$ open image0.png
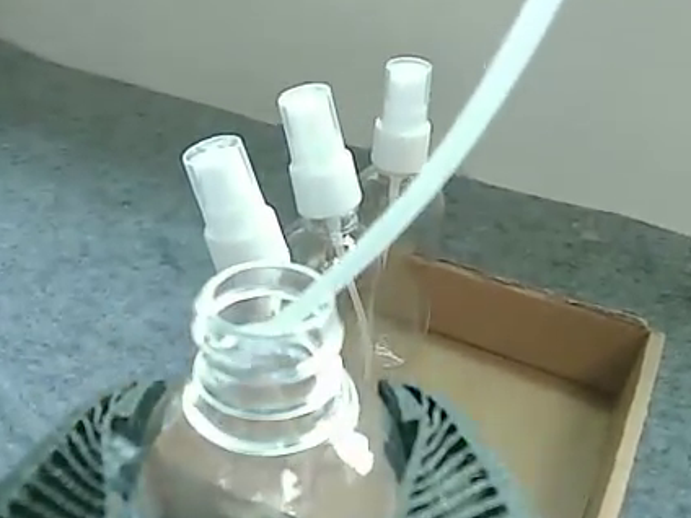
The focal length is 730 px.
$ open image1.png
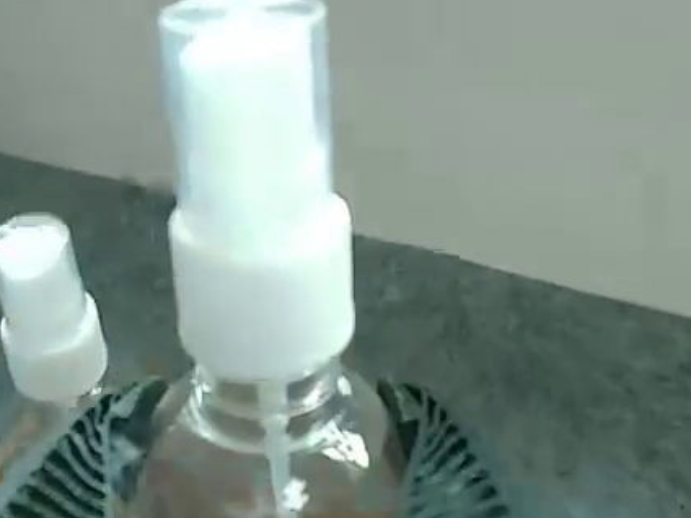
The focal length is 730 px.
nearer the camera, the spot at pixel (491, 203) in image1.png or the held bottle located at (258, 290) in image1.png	held bottle located at (258, 290) in image1.png
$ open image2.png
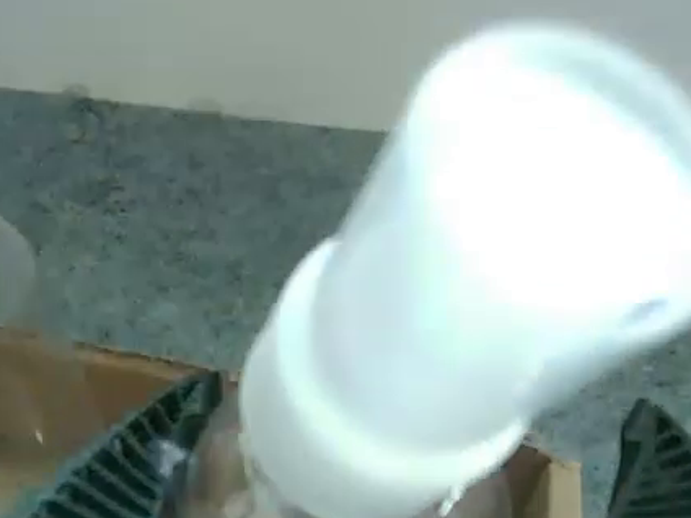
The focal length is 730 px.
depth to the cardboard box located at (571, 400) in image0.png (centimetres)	33.8
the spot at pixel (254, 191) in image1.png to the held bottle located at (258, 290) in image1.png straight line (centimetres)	1.3
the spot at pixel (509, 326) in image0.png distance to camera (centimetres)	35.0
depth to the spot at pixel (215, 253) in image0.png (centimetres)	21.6
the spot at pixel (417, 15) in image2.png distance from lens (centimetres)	27.2
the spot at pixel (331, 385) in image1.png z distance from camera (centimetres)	10.6
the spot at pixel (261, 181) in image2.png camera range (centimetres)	28.4
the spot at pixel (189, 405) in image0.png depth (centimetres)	11.0
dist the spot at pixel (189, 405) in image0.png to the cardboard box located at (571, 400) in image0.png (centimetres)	26.3
